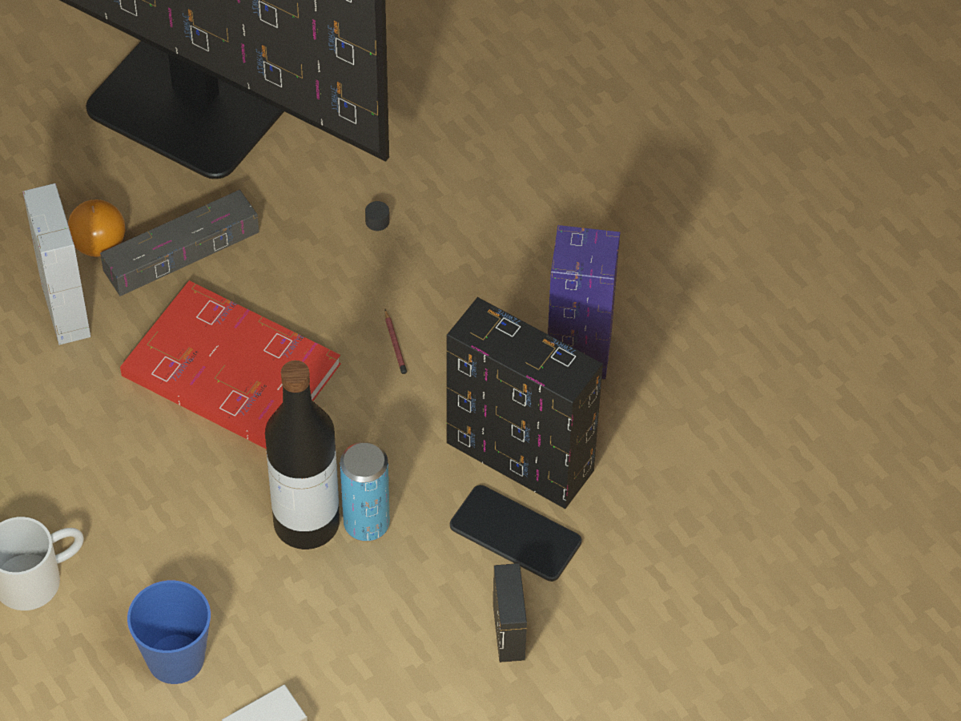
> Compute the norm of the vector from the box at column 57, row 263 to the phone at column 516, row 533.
Approx. 0.61 meters.
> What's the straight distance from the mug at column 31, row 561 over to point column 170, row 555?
Approx. 0.16 meters.
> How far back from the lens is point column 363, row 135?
Approx. 3.35 meters.
